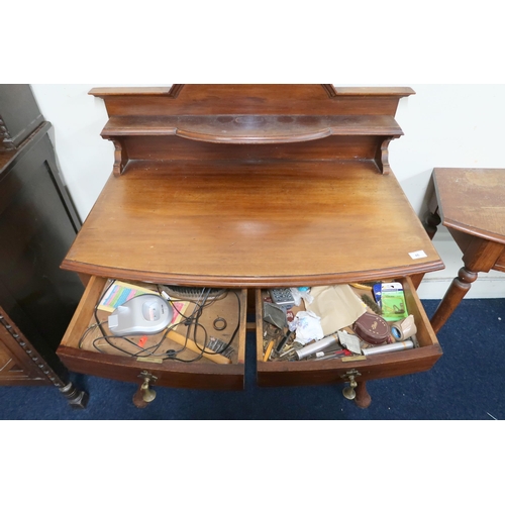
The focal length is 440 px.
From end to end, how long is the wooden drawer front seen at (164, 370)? Approximately 0.48 metres
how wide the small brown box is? Approximately 0.08 metres
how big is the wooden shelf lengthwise Approximately 0.89 metres
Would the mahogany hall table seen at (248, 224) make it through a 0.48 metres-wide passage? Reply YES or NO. NO
